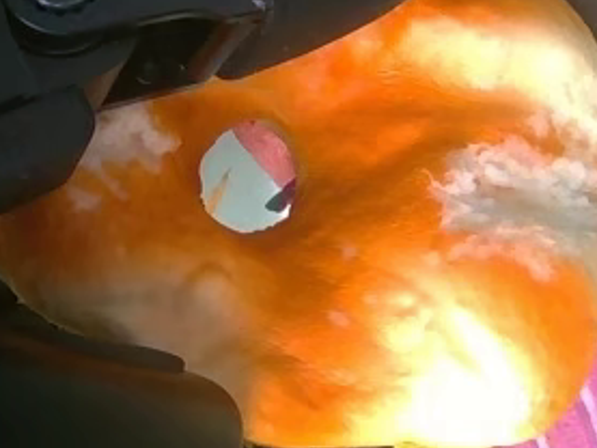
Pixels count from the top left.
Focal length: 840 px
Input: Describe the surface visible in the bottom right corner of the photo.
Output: It is a pink surface with paler stripes.
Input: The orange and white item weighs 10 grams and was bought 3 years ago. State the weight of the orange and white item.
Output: The orange and white item weighs 10 grams.
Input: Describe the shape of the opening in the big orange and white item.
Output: The opening is roughly round.
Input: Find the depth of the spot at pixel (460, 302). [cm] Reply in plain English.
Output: Looking through the camera, the spot at pixel (460, 302) is about 10.4 cm away.
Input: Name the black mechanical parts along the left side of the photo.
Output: Robot gripper fingers
